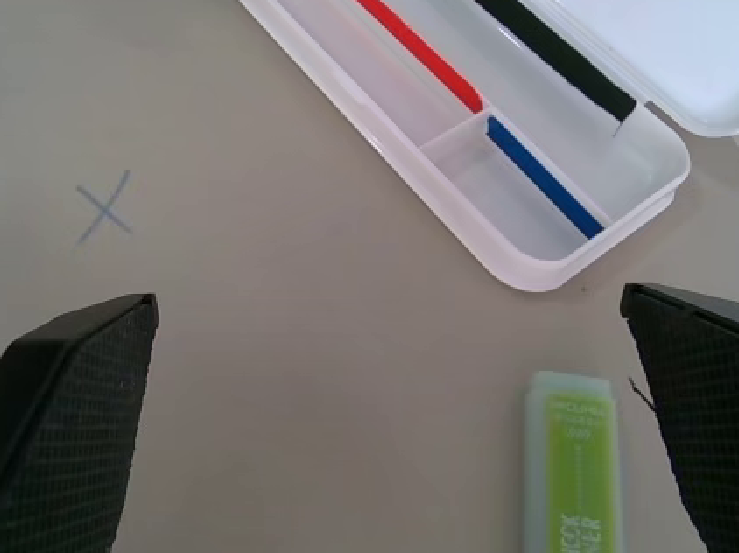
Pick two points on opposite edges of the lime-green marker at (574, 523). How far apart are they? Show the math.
Actual span ≈ 2.4 cm
Endpoints: (524, 523), (619, 523)
Apparent span = 619 - 524 = 95 px
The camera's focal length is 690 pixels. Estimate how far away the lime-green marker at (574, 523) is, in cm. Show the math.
Distance = focal length * actual span / apparent span = 690 * 2.4 / 95 = 17.4 cm
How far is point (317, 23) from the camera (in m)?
0.288
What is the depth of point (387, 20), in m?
0.287
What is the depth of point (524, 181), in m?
0.254
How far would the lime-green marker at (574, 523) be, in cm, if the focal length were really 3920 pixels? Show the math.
Distance = focal length * actual span / apparent span = 3920 * 2.4 / 95 = 99.0 cm
